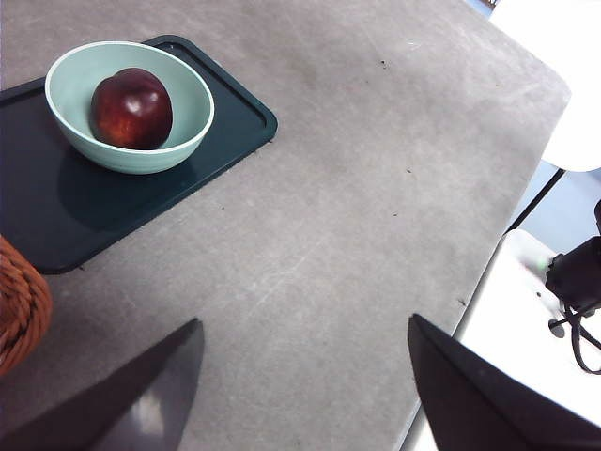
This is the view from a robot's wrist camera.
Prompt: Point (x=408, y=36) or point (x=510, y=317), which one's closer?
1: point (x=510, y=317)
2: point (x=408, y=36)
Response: 1: point (x=510, y=317)

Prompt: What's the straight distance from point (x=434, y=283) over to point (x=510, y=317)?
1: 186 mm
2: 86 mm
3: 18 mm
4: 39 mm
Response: 2: 86 mm

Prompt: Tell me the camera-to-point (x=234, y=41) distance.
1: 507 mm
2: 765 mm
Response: 1: 507 mm

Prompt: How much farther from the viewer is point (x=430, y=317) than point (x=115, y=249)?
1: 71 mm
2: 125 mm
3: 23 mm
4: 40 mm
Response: 1: 71 mm

